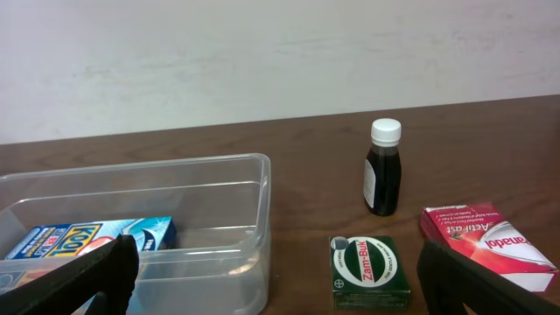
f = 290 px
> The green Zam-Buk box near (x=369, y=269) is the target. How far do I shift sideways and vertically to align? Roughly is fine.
right: 8cm and down: 12cm
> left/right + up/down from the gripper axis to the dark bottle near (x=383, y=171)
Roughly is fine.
right: 11cm and down: 7cm
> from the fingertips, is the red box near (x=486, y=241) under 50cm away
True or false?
true
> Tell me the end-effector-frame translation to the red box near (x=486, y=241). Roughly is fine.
right: 19cm, down: 10cm and forward: 13cm
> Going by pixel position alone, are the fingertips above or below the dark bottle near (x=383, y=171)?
below
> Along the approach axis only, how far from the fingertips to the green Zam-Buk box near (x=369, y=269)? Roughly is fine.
11cm
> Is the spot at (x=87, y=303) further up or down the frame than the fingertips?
down
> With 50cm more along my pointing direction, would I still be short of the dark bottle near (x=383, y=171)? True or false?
false
